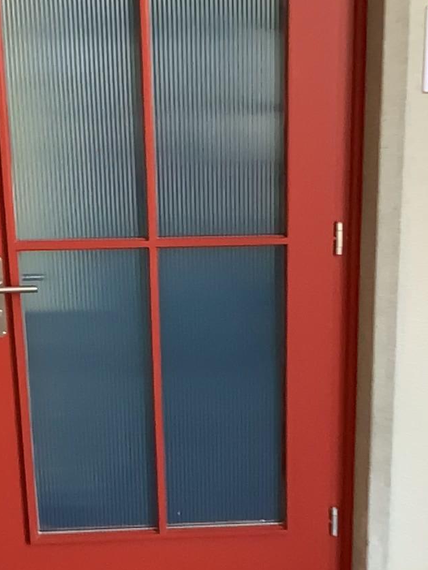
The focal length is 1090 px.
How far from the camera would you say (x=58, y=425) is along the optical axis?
314 centimetres

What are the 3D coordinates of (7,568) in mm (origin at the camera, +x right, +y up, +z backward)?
(-620, -850, -3207)

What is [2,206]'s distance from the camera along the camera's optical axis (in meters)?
3.05

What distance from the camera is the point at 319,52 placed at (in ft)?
9.79

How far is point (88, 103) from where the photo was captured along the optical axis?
3058mm

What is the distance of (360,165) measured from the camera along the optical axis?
3.01 metres

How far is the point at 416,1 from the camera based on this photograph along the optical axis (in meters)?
2.90

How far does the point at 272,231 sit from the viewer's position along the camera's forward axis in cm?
309

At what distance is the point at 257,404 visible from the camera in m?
3.17

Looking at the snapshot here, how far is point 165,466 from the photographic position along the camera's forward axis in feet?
10.5
